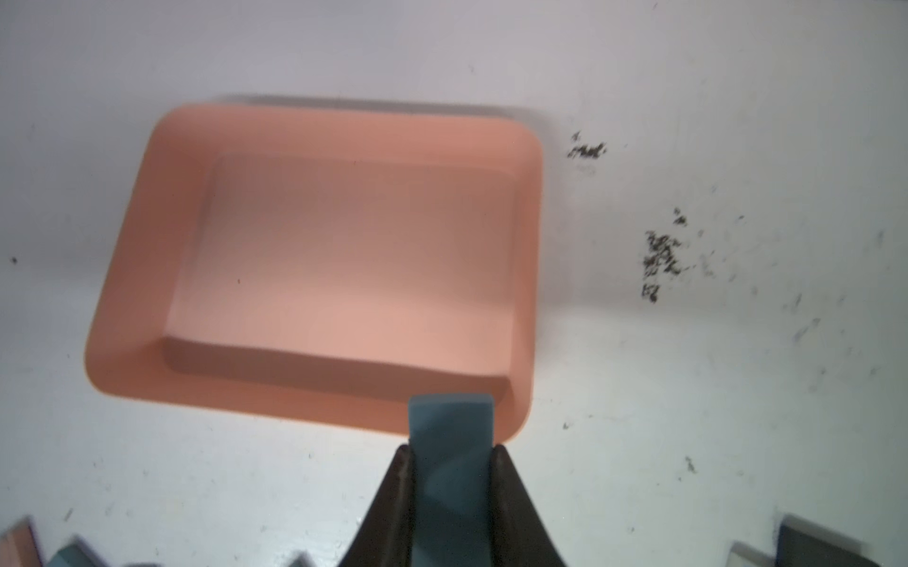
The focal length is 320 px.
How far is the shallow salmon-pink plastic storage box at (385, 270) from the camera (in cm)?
20.8
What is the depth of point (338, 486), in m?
0.208
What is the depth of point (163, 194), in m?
0.219
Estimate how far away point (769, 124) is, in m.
0.238
